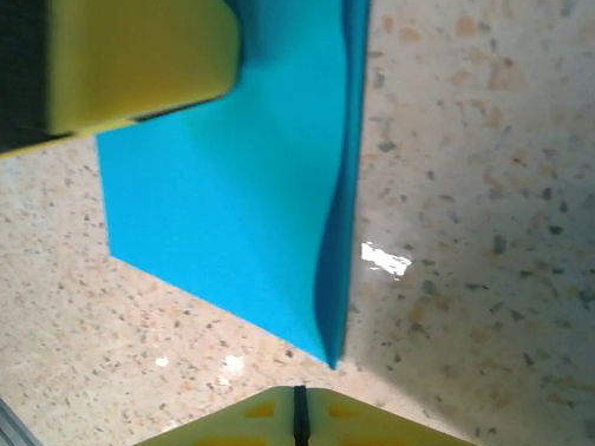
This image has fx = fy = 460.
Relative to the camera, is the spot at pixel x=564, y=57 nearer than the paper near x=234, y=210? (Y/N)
Y.
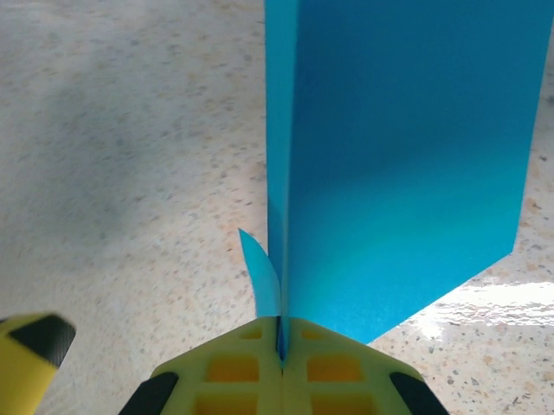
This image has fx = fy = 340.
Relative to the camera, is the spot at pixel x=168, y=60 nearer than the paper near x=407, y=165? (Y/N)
N.
